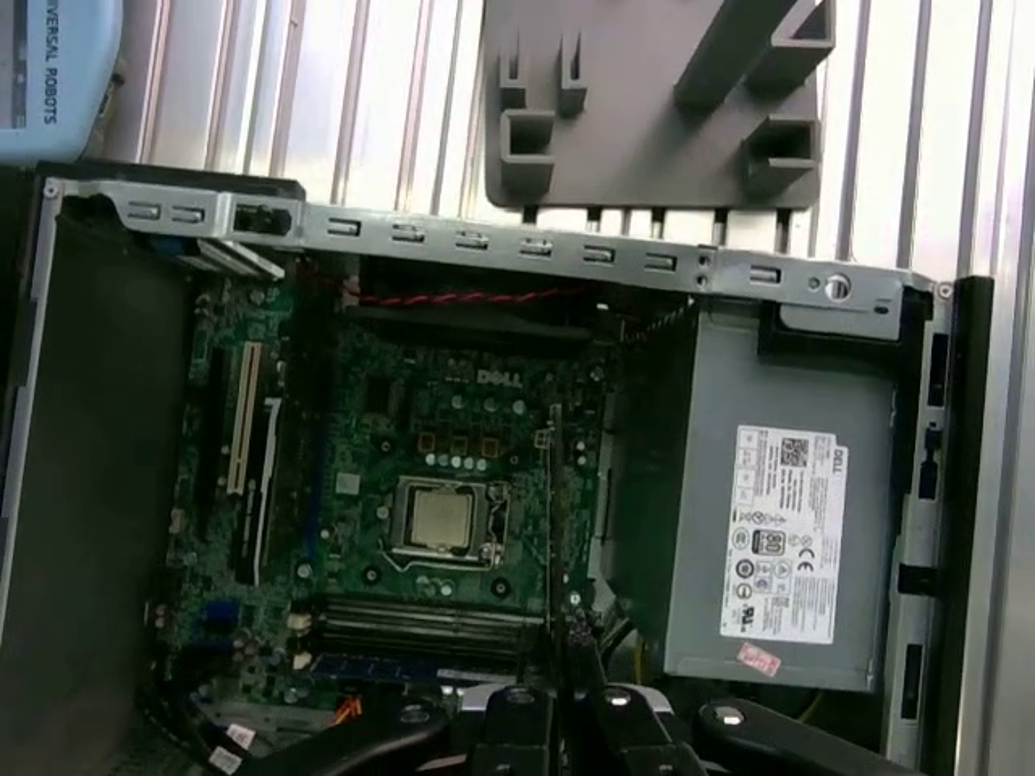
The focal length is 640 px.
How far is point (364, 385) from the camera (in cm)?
37.5
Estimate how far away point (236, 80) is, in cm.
39.2
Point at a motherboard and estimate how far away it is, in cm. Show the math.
Position in the image: (367, 493)
Edge pixels: (176, 477), (591, 533)
Size in the image = √((591 − 176)² + (533 − 477)²) = 419 px
Real size ≈ 24.4 cm
Depth = focal length × real size / size in the image = 640 × 24.4 / 419 = 37.3 cm
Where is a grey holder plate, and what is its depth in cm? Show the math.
Position in the image: (626, 104)
Edge pixels: (485, 104), (815, 104)
Size in the image = 815 − 485 = 330 px
Real size ≈ 20.5 cm
Depth = focal length × real size / size in the image = 640 × 20.5 / 330 = 39.8 cm
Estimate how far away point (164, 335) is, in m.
0.344
